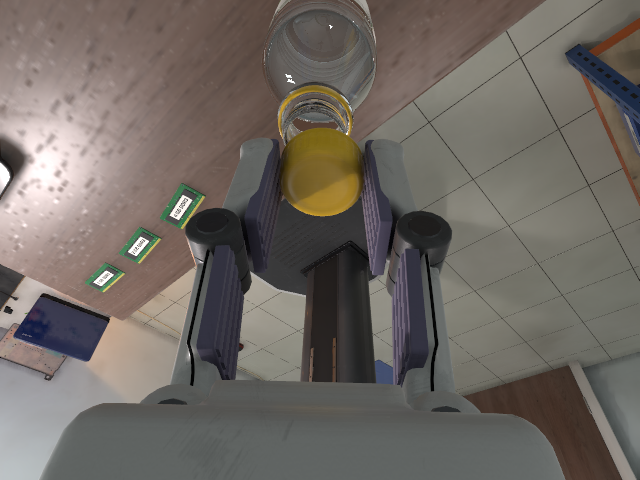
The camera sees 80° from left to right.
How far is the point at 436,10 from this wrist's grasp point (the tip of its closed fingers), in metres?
0.258

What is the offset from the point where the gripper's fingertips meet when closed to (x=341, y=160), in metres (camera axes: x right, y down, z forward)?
(0.007, -0.009, -0.006)

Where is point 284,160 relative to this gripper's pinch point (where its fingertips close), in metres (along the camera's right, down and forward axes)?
(-0.013, -0.010, -0.002)

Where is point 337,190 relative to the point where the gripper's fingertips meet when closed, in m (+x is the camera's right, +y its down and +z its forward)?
(0.006, 0.000, 0.003)

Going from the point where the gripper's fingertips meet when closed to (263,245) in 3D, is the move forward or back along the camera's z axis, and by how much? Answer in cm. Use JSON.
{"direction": "back", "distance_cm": 1.8}

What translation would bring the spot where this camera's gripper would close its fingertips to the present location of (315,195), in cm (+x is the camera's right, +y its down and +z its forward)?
(-0.2, 0.1, 0.4)

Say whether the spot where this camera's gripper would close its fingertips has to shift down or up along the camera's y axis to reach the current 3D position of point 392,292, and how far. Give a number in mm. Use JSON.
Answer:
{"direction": "down", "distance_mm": 33}

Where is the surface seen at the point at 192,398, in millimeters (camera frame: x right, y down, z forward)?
(-23, 29, 69)

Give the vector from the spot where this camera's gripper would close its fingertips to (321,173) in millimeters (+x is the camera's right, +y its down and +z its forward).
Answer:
(0, -6, -2)

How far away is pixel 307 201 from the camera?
142 mm

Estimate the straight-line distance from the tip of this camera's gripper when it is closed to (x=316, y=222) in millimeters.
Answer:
1092

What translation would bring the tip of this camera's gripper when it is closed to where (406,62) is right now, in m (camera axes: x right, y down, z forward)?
(0.076, -0.138, 0.201)

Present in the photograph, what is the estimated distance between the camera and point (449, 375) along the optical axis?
8.1cm

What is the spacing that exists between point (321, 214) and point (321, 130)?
0.031m

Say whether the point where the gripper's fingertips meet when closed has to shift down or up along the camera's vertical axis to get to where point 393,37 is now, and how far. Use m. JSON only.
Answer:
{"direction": "up", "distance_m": 0.153}

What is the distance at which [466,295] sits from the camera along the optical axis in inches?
73.55

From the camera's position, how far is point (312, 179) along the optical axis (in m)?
0.135

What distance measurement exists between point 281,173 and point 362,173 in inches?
1.12

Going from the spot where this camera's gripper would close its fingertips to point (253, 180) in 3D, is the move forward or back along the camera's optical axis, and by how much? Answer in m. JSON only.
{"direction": "back", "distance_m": 0.017}

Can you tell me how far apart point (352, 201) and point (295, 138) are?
3.0 cm
